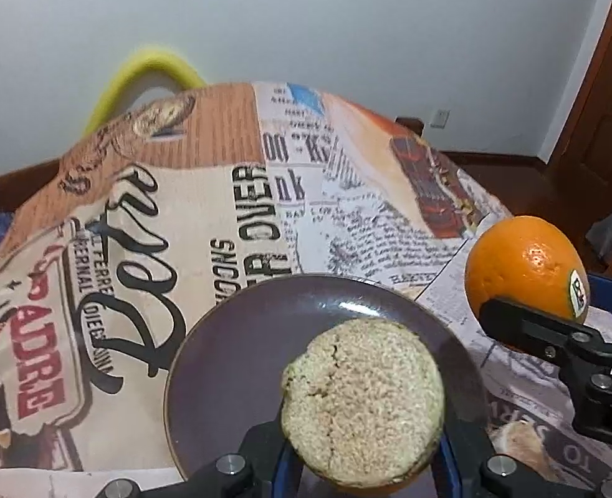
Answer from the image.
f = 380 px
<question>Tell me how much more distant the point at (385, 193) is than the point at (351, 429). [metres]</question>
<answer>About 0.35 m</answer>
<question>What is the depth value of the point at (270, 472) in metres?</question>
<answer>About 0.08 m</answer>
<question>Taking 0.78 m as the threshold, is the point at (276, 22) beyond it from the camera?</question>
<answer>Yes</answer>
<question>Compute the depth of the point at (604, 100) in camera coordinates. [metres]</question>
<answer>About 1.48 m</answer>
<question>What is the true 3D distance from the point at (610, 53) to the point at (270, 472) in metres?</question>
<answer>About 2.32 m</answer>
